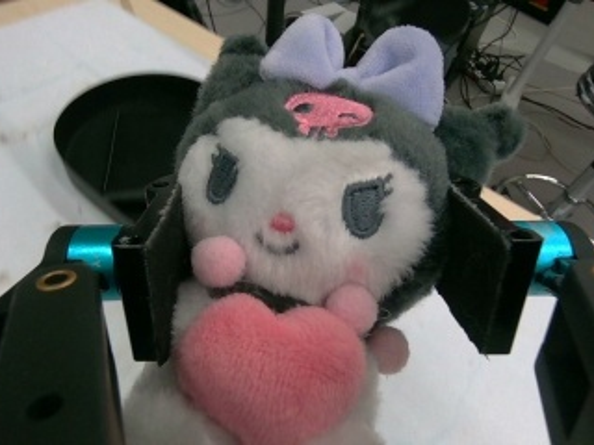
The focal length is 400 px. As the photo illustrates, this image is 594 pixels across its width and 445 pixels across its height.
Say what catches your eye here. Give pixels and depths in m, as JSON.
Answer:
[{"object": "plush toy", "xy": [305, 241], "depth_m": 0.086}]

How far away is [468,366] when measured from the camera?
276 mm

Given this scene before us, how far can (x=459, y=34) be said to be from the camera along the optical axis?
143.9 centimetres

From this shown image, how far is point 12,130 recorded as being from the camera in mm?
341

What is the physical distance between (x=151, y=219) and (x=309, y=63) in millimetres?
53

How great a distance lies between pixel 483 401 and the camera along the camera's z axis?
263 mm

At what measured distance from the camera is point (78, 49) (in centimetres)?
42.8

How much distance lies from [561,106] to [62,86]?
1.98m

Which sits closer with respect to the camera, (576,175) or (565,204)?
(565,204)

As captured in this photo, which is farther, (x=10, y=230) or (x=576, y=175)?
(x=576, y=175)

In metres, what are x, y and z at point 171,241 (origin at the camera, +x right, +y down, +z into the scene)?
(-0.027, 0.004, 0.087)

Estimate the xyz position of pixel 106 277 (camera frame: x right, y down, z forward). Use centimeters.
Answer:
(-3.8, 1.1, 7.9)

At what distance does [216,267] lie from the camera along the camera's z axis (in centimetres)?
8.6

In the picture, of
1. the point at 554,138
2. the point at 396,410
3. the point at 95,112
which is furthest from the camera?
the point at 554,138

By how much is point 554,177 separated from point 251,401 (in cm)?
169.3

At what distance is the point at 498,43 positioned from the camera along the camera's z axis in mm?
1950

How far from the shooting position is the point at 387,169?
3.52 inches

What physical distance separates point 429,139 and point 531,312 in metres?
0.27
